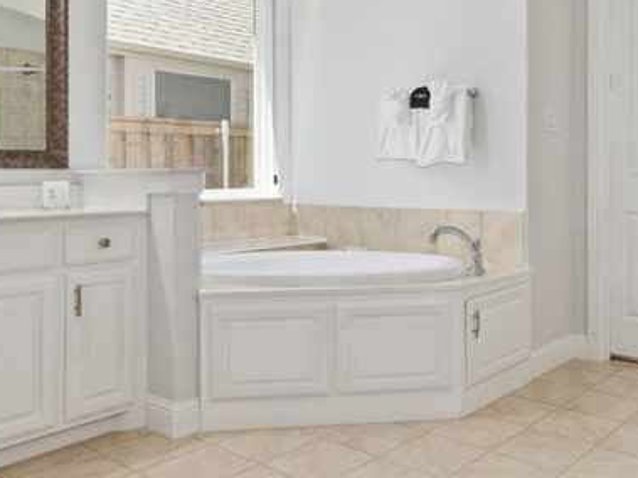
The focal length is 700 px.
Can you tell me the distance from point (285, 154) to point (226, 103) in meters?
0.48

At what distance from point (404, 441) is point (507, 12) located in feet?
6.76

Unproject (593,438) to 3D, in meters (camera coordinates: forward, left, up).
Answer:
(2.61, -1.06, -0.76)

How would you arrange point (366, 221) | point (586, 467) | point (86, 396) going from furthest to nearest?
point (366, 221) > point (86, 396) > point (586, 467)

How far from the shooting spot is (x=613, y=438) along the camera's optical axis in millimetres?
2593

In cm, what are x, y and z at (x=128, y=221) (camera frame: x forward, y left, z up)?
(288, 71, 8)

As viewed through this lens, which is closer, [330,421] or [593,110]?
[330,421]

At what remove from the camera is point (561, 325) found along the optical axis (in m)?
3.57

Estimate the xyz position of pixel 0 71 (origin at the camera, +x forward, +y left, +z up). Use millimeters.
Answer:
(2952, 1224, 673)

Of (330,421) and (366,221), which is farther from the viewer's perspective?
(366,221)

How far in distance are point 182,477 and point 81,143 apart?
58.6 inches

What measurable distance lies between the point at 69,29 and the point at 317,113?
1.57 m

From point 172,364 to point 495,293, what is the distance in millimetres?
1370

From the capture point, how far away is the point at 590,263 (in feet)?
11.8

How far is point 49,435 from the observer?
2766 millimetres

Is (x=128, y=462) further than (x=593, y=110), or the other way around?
(x=593, y=110)

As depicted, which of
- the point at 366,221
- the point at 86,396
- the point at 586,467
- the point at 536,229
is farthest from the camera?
the point at 366,221

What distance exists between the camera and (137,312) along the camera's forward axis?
2923 millimetres

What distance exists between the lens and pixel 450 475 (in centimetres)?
237

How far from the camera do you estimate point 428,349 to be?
9.46 ft

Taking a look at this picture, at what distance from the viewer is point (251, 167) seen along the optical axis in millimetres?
4393

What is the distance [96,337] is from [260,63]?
7.16ft

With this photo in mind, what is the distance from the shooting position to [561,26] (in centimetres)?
345
